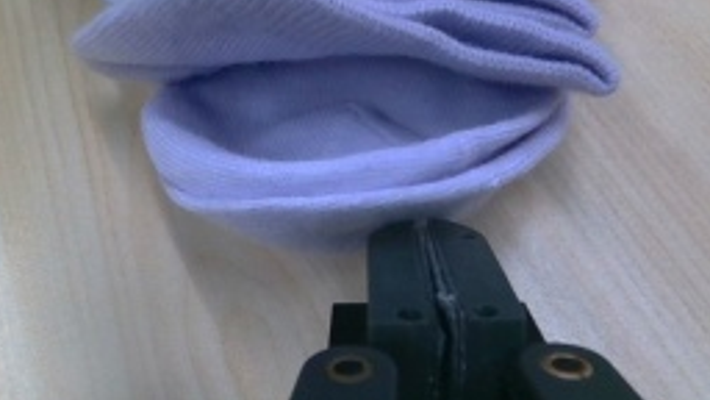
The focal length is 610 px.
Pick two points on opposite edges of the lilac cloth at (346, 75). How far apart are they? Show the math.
True size ≈ 8.3 cm
Endpoints: (120, 75), (614, 75)
Size in the image = 614 - 120 = 494 px
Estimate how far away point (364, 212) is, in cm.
9.2
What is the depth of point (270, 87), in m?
0.10
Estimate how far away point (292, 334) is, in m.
0.11
